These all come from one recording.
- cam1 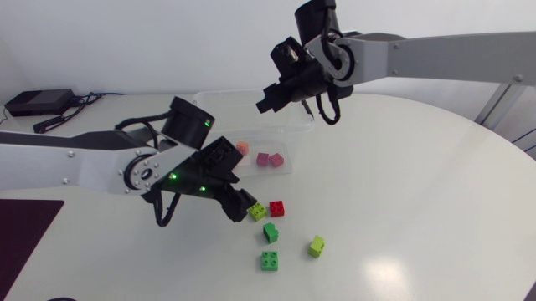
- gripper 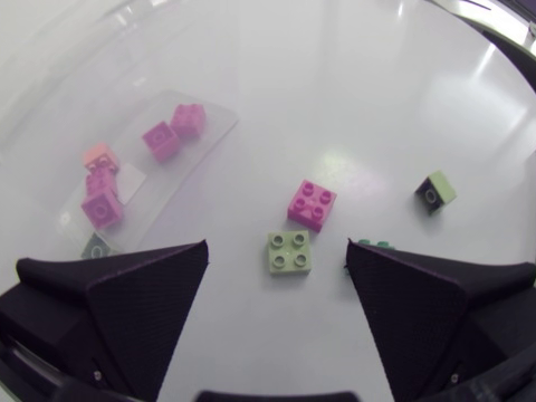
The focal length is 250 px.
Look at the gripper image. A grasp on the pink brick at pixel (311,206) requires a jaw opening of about 31 millimetres.
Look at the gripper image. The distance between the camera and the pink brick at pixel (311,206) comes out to 205 millimetres.
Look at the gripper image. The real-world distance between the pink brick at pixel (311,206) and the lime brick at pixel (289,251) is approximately 42 millimetres.
